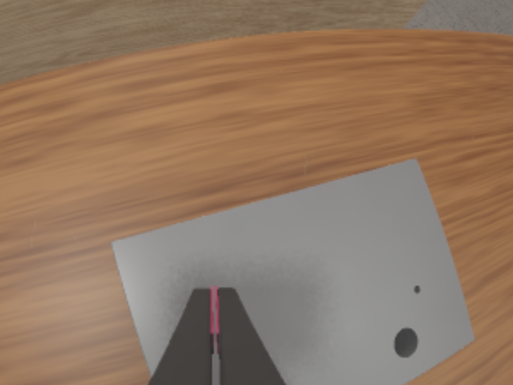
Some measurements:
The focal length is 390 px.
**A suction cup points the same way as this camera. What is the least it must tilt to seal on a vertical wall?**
About 68 deg

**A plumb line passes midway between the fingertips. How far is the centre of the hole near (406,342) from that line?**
About 113 millimeters

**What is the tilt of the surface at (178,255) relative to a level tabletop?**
About 0 deg

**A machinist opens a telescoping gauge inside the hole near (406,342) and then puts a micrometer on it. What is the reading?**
About 17 millimeters

